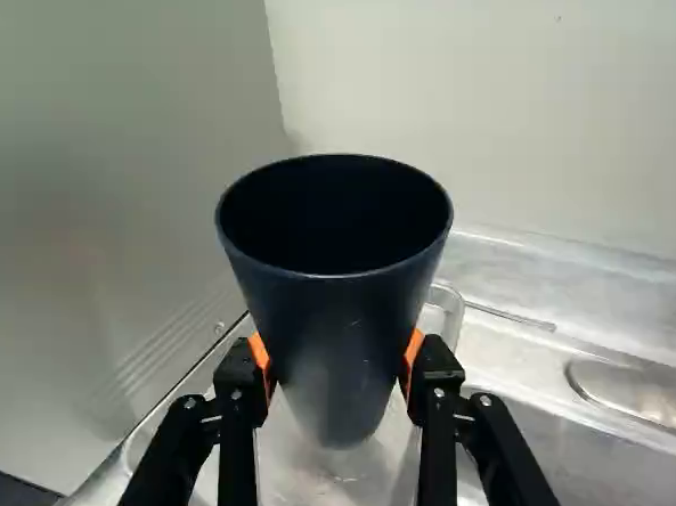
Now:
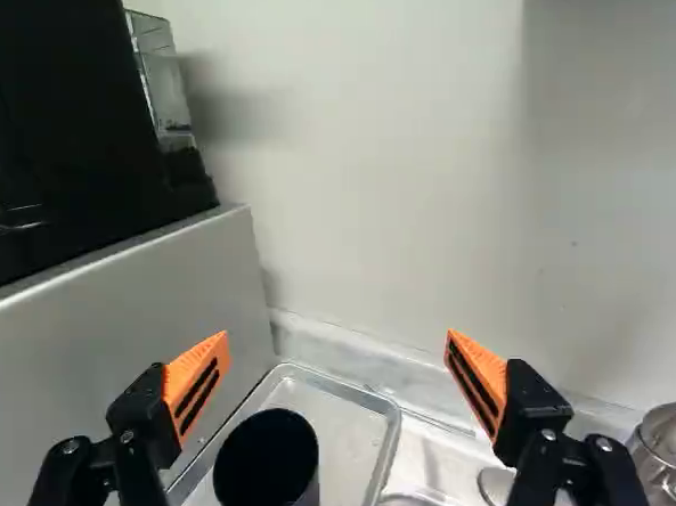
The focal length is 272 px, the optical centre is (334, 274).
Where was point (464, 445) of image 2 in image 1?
[542, 337]
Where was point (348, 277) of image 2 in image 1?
[399, 126]
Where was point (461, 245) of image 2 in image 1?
[590, 33]
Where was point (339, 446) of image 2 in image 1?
hidden
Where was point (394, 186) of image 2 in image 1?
out of view
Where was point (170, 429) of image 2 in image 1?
on the gripper
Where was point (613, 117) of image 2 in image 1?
out of view
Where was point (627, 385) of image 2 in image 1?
out of view
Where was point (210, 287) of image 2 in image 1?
[213, 107]
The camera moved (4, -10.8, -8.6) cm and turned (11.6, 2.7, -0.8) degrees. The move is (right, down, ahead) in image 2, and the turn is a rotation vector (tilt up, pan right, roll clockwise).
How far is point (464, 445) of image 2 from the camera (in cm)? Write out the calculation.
Match in image 1: (542, 337)
Lens distortion: small
With the camera's turn undone = (542, 337) rotated by (-11.6, -2.7, 0.8) degrees = (535, 398)
Parallax in x = 535 − 464 = 71 px
Pixels from centre = 535 − 334 = 201 px
Depth = (focal length × move right − pixels from centre × move ahead) / parallax = (272 × 4 − 201 × (-8.6)) / 71 = (1088 − (-1728.6)) / 71 = 2816.6 / 71 = 39.7 cm
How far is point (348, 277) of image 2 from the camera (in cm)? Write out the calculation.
Match in image 1: (399, 126)
Lens distortion: small
With the camera's turn undone = (399, 126) rotated by (-11.6, -2.7, 0.8) degrees = (382, 193)
Parallax in y = 193 − 277 = -84 px
Pixels from centre = 193 − 274 = -81 px
Depth = (focal length × move down − pixels from centre × move ahead) / parallax = (272 × (-10.8) − (-81) × (-8.6)) / (-84) = (-2937.6 − 696.6) / (-84) = -3634.2 / (-84) = 43.3 cm
